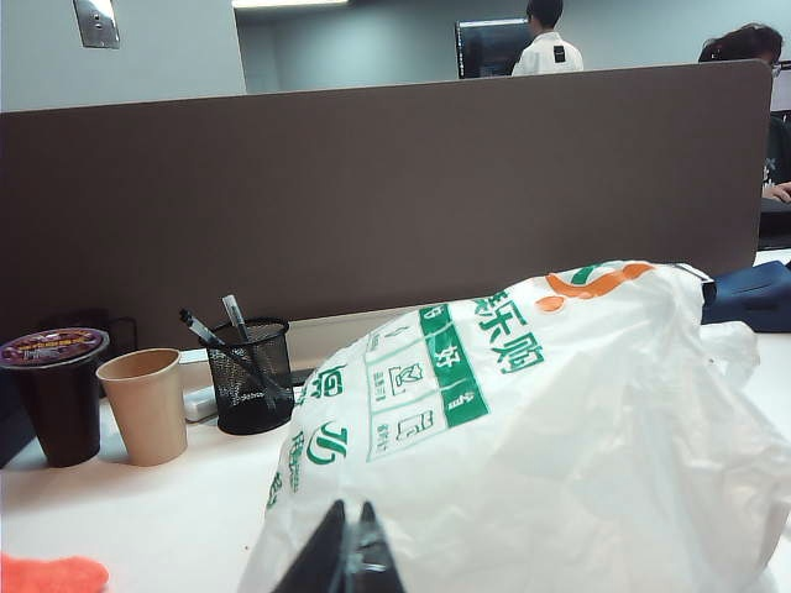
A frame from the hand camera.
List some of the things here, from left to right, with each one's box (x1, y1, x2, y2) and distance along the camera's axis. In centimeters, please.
1. dark grey desk divider: [0, 62, 770, 347], 73.7 cm
2. dark sealed drink cup: [0, 327, 109, 467], 49.2 cm
3. brown paper cup: [96, 348, 187, 466], 50.3 cm
4. pen: [179, 309, 282, 410], 55.9 cm
5. black mesh pen holder: [201, 318, 294, 435], 58.4 cm
6. pen: [222, 294, 250, 342], 61.6 cm
7. white plastic bag: [240, 262, 791, 593], 27.3 cm
8. black computer monitor: [456, 19, 533, 79], 395.5 cm

